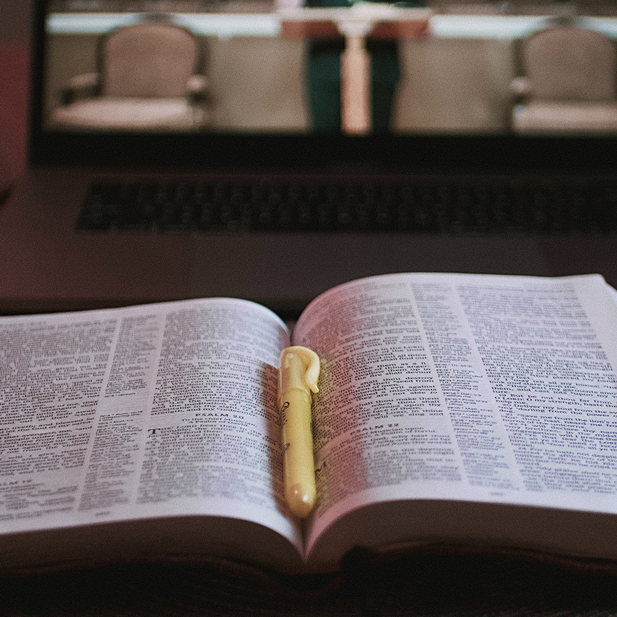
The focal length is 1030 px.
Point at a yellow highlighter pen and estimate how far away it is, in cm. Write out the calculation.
Pixel: (298, 427)
Edges: (296, 347), (301, 518)
Apparent span = √((301 - 296)² + (518 - 347)²) = 171 px
Actual span ≈ 5.9 cm
Distance from the camera = focal length × actual span / apparent span = 1030 × 5.9 / 171 = 35.5 cm
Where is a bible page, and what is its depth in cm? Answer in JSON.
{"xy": [492, 400], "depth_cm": 36.3}
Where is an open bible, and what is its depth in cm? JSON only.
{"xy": [386, 436], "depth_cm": 33.9}
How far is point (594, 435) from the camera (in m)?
0.35
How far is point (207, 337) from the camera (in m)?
0.40
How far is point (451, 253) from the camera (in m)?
0.54
